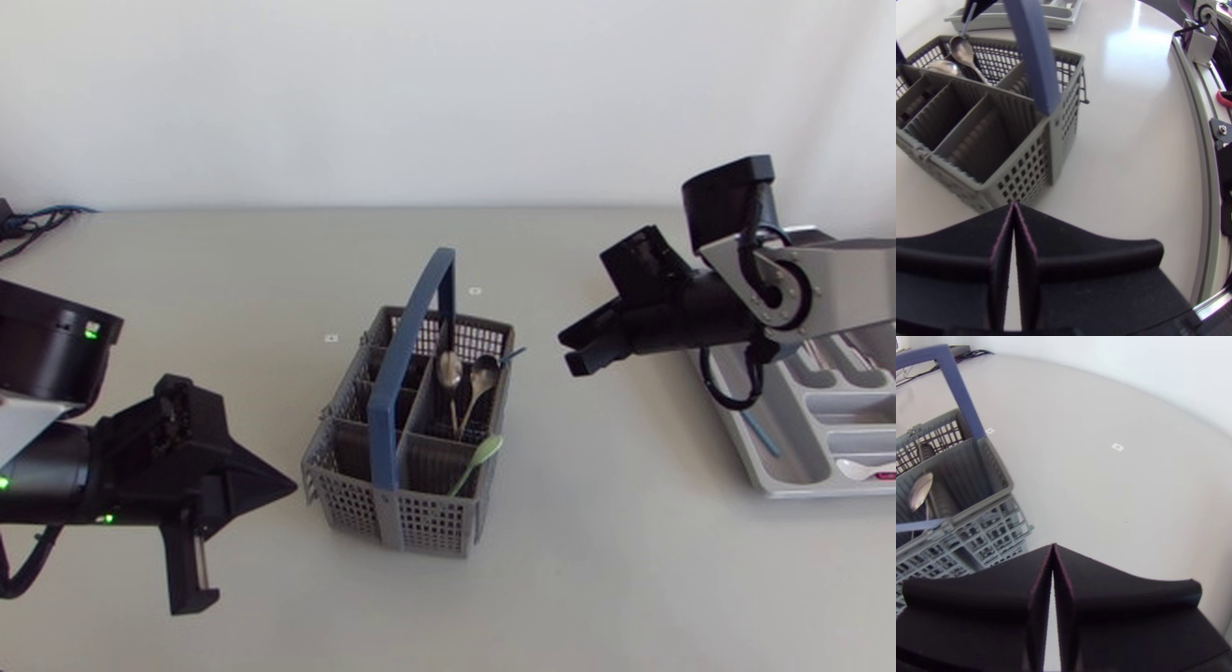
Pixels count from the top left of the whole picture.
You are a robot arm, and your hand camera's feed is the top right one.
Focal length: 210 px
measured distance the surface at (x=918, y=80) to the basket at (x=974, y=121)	11 centimetres.
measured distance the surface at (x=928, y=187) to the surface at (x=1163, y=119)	35 centimetres.
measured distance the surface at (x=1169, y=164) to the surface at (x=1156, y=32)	42 centimetres.
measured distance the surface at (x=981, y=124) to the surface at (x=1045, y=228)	15 centimetres.
